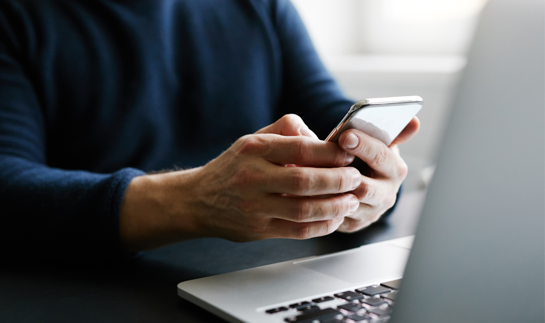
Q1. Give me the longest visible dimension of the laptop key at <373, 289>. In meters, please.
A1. 0.024m

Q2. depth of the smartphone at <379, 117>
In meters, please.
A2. 0.450m

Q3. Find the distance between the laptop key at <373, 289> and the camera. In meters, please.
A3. 0.419m

